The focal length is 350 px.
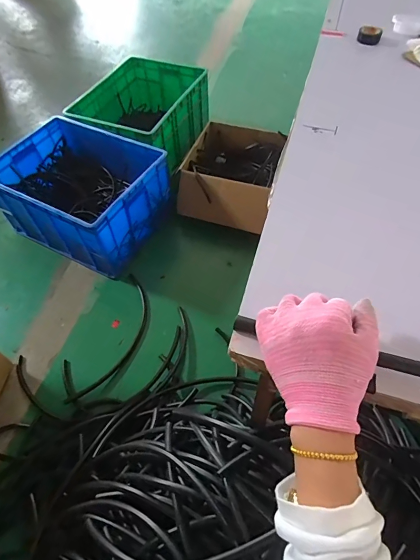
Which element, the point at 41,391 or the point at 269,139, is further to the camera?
the point at 269,139

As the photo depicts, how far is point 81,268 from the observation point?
127.1 centimetres

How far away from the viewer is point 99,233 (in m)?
1.06

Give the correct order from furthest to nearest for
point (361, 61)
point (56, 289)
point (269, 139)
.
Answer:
point (269, 139) > point (56, 289) > point (361, 61)

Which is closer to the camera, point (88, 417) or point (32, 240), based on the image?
point (88, 417)

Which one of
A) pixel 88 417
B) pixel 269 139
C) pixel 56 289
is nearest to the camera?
pixel 88 417

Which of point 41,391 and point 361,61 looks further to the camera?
point 41,391

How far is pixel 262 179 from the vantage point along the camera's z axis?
1440mm

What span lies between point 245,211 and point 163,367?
0.59 metres

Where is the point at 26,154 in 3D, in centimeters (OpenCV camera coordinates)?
(-68.2, -46.8, 131.7)

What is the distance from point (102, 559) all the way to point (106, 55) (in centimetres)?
262.0

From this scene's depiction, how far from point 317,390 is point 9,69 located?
266.1cm

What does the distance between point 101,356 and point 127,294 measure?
0.731ft

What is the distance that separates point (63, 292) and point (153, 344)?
1.288 feet

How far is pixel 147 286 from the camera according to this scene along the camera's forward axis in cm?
123.1

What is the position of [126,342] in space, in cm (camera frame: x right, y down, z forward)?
(-25.5, 19.1, 108.9)

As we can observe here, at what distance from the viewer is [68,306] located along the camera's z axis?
120.2 cm

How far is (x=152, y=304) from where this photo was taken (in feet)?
3.80

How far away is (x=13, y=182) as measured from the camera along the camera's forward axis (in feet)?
4.19

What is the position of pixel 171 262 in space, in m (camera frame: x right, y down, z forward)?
(-0.135, -0.061, 1.237)

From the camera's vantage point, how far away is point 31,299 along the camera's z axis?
120.3 centimetres

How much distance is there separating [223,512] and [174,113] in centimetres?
133.4

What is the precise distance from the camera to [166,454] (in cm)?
63.2
